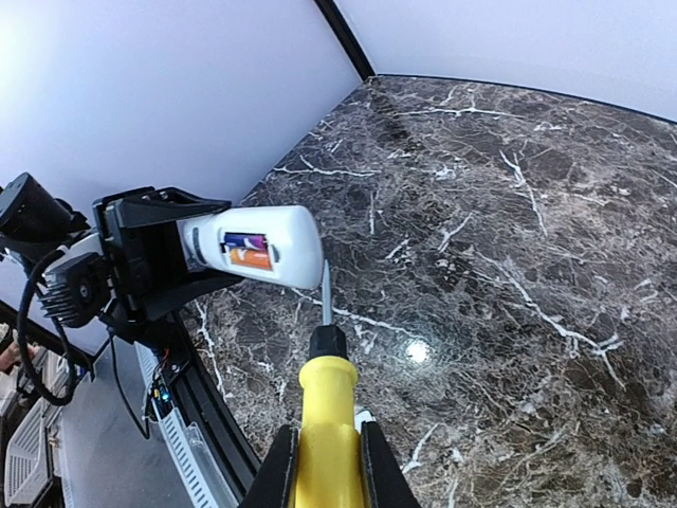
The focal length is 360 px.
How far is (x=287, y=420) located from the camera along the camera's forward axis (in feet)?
1.330

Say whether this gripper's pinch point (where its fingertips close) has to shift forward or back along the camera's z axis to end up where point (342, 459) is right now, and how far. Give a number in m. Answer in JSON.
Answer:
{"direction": "back", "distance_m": 0.021}

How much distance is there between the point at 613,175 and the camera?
1.179ft

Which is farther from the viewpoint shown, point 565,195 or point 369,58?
point 369,58

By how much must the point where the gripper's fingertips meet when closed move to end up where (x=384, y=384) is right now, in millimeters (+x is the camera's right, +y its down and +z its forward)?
(61, 89, 282)

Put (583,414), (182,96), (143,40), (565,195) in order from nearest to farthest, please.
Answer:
1. (583,414)
2. (565,195)
3. (143,40)
4. (182,96)

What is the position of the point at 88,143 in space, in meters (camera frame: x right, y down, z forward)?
(-0.467, -0.217, 0.576)

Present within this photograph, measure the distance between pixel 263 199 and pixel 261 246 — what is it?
0.547 metres

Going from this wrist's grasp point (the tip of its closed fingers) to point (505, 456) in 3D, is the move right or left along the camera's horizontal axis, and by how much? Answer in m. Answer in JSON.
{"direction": "right", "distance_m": 0.160}

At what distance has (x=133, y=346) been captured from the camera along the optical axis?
2.196 feet

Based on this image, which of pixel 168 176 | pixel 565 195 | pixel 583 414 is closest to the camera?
pixel 583 414

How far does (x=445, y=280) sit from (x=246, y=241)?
278mm

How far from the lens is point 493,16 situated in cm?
48.2

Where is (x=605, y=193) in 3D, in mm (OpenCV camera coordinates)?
(342, -76, 353)

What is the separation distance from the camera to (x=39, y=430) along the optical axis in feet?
2.326

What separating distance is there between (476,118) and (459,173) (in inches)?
5.41

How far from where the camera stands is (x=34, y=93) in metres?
0.473

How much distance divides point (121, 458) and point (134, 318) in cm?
45.0

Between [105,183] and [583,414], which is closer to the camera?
[583,414]

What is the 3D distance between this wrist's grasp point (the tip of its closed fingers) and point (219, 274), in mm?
185

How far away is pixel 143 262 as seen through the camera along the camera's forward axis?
24.7 cm

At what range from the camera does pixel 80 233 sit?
0.268m

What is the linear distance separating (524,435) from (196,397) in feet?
1.470

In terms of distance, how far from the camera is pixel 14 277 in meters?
0.567

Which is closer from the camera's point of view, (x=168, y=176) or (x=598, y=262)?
(x=598, y=262)

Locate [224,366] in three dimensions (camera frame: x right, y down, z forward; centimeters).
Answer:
(-15.5, 16.7, 51.1)

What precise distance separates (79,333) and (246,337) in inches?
19.39
